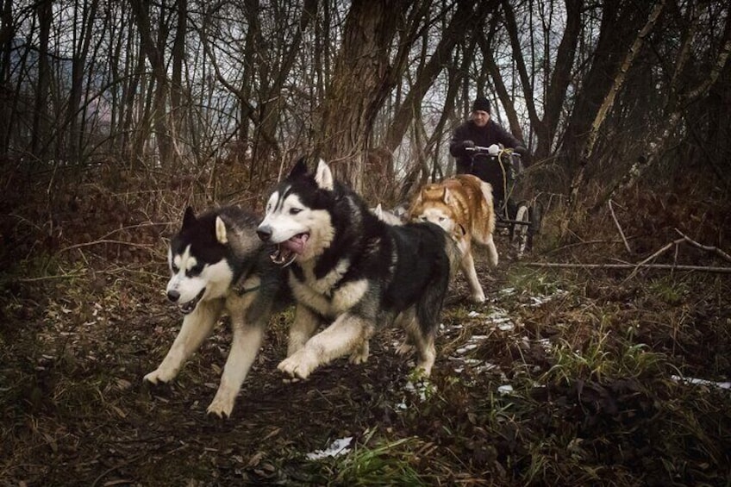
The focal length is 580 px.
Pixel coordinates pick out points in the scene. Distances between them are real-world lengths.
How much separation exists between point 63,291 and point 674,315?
16.5ft

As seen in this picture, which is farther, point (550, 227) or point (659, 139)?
point (550, 227)

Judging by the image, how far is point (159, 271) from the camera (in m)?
5.85

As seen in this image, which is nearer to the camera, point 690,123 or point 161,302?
point 161,302

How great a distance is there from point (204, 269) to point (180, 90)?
4102 mm

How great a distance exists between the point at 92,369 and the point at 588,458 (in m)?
2.95

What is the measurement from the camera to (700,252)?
5855mm

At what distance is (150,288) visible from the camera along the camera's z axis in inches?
220

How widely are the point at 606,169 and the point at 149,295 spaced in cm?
935

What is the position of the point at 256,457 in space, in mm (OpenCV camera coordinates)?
(-535, 1049, 2865)

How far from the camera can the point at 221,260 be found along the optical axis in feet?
11.9

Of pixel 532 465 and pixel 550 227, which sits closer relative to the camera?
pixel 532 465

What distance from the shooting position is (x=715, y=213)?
6.14 m

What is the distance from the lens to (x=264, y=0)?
378 inches

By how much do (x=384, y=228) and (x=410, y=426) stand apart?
4.33ft

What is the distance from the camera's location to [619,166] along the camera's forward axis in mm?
11227

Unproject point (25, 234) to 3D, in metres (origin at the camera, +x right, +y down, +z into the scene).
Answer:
(-3.07, -0.09, 5.27)

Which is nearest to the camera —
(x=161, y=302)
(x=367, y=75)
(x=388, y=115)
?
(x=161, y=302)

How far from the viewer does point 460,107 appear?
61.7ft

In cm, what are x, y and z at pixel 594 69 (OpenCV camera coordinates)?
(507, -386, 1294)

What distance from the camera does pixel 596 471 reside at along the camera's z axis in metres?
2.76

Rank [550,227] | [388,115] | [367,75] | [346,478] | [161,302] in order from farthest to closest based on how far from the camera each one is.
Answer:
1. [388,115]
2. [550,227]
3. [367,75]
4. [161,302]
5. [346,478]

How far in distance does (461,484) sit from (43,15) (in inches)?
271
